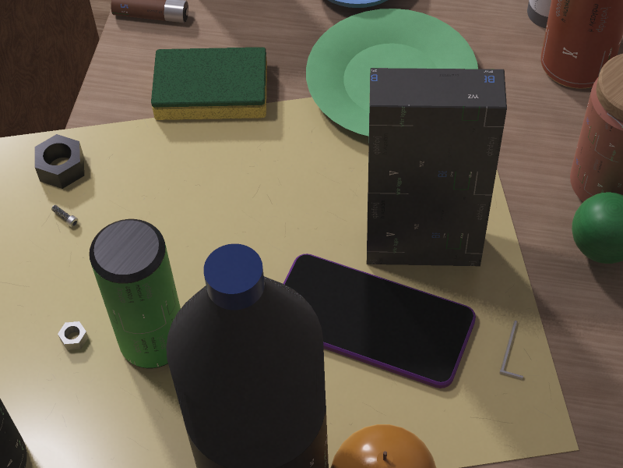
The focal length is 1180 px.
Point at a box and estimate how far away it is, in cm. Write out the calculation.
Pixel: (432, 163)
Edges: (369, 165), (496, 168)
Apparent size = √((496 - 369)² + (168 - 165)²) = 127 px
Real size ≈ 9.2 cm
Distance = focal length × real size / apparent size = 1180 × 9.2 / 127 = 85.5 cm
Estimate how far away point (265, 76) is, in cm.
106.0
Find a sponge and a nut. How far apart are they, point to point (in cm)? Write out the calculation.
Sponge: at (209, 83), depth ≈ 104.5 cm
Nut: at (55, 152), depth ≈ 102.7 cm
Offset in the image plane ≈ 14.6 cm
Depth offset = 104.5 - 102.7 = 1.8 cm
Straight-line distance = √(offset in the image plane² + depth offset²) = √(14.6² + 1.8²) = 14.7 cm
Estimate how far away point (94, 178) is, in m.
1.022
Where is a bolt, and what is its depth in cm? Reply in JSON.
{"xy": [65, 216], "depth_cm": 99.2}
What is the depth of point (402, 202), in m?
0.890
